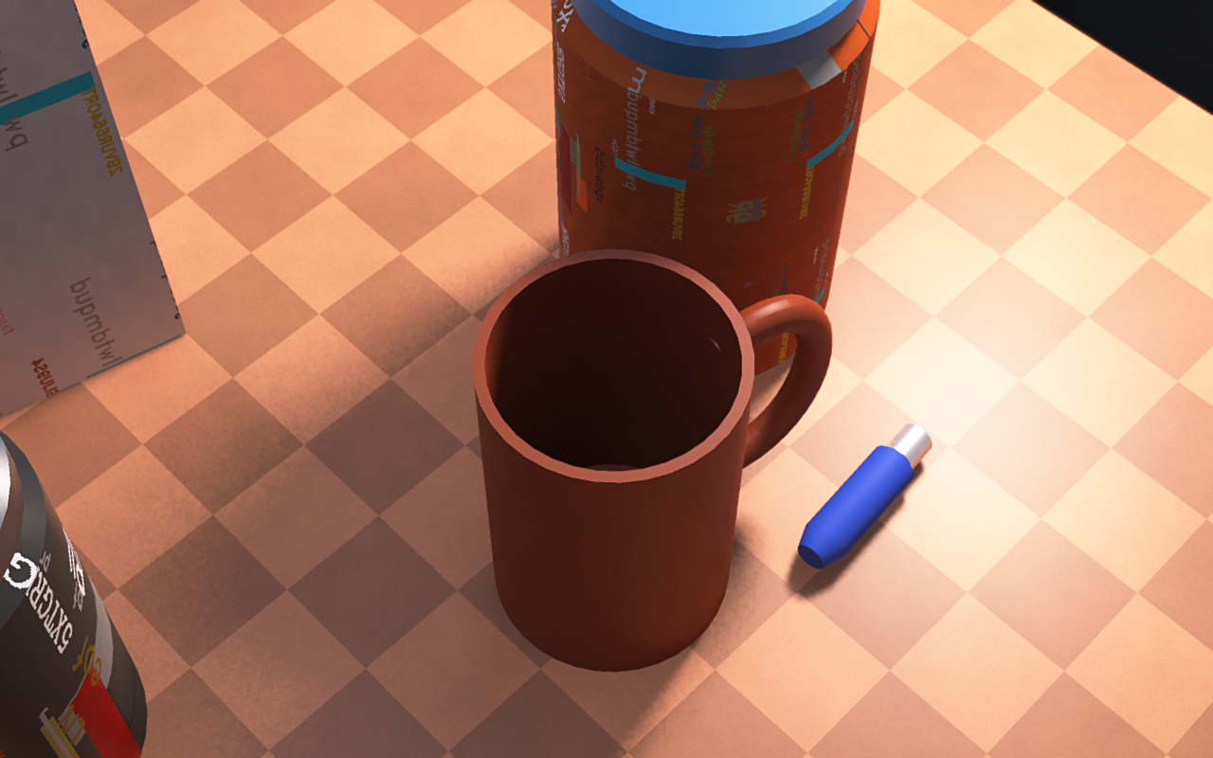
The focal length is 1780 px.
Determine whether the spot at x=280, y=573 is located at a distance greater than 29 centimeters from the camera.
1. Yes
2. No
1.
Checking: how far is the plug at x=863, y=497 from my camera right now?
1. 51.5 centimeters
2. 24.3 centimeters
1.
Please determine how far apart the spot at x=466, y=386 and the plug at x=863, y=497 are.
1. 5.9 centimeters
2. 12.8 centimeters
2.
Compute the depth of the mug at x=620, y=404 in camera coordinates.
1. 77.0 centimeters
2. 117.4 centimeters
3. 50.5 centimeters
3.
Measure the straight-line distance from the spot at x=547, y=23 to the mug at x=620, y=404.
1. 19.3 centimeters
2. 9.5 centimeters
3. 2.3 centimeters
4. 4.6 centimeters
1.
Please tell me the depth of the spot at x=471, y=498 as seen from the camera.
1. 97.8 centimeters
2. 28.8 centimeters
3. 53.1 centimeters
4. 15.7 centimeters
3.
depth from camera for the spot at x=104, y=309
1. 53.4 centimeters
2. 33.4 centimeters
1.
